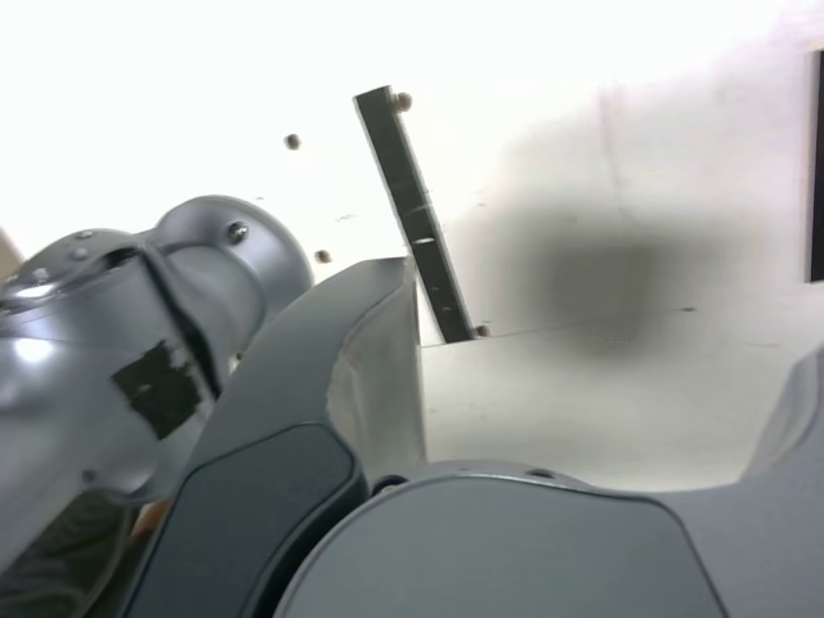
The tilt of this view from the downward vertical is 33°.
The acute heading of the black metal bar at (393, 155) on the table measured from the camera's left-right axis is 70°.
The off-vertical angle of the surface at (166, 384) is 12°.
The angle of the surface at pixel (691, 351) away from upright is 90°.
